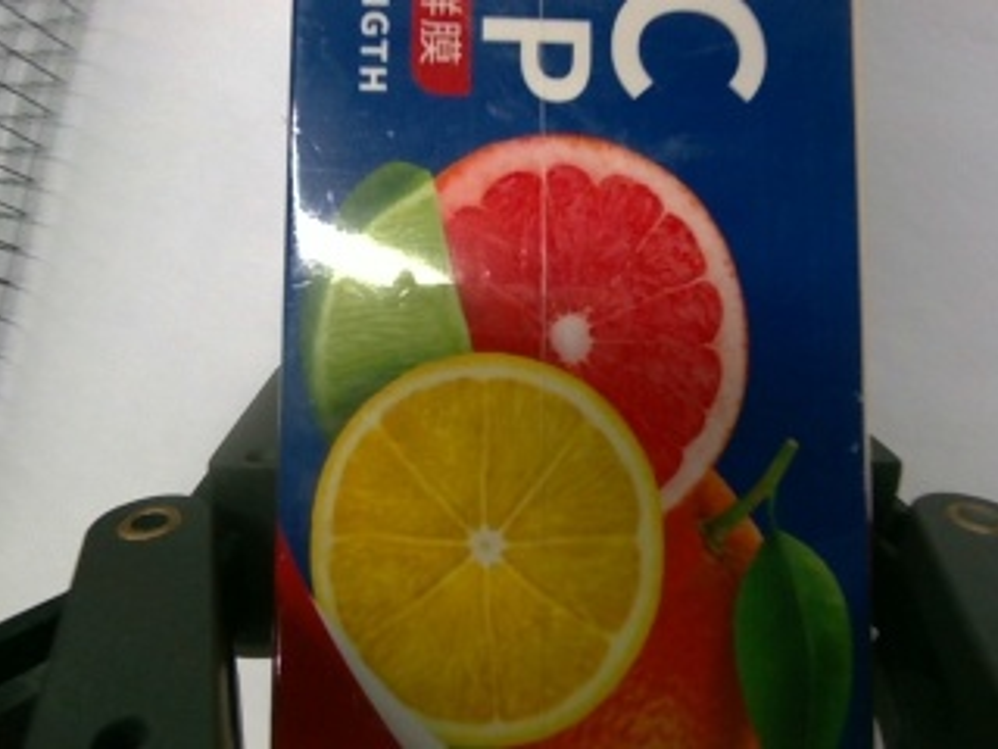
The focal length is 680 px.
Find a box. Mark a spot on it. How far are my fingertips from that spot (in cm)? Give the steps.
Where the fingertips would meet: pixel (539, 413), depth ≈ 11.2 cm
Box: pixel (559, 388), depth ≈ 6.8 cm
Ahead = object depth - fingertip depth = 6.8 - 11.2 = -4.4 cm
Right of the fingertips ≈ -0.1 cm
Down from the fingertips ≈ -0.5 cm
Straight-line distance = √(ahead² + right² + down²) = √((-4.4)² + (-0.1)² + (-0.5)²) = 4.4 cm
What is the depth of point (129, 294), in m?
0.23
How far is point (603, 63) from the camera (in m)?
0.07
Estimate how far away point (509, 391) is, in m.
0.07
